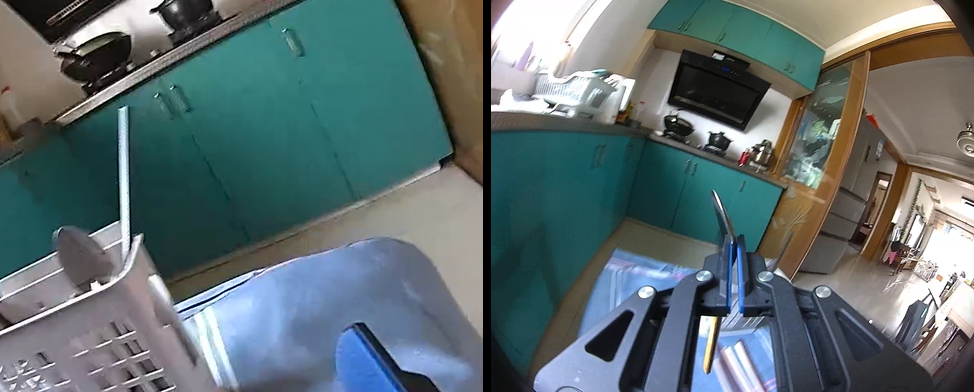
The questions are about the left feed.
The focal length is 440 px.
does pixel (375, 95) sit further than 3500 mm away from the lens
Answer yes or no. No.
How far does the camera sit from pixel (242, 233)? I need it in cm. 162.2 cm.
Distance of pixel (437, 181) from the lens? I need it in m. 1.453 m.
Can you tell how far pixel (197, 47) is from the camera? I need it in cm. 136.6 cm.
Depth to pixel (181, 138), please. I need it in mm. 1498 mm.
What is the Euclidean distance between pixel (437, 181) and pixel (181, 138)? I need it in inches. 36.1 in.
